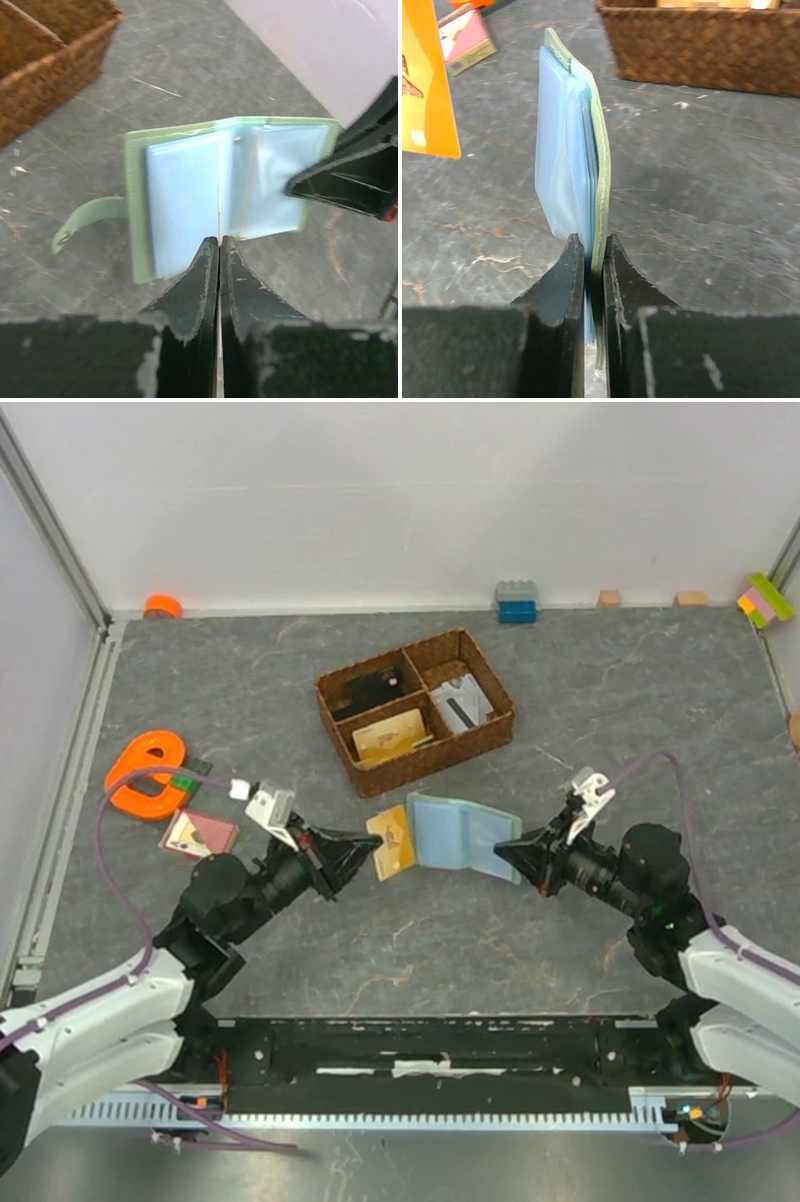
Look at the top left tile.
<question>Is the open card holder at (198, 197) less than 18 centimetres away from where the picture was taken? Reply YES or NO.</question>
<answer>NO</answer>
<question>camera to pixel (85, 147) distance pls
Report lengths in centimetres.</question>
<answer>37 centimetres</answer>
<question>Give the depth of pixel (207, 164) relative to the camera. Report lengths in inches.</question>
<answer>9 inches</answer>
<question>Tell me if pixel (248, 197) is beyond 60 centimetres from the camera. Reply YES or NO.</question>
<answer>NO</answer>
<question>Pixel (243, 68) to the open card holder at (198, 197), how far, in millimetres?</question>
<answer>465 millimetres</answer>
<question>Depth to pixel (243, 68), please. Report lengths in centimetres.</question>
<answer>64 centimetres</answer>
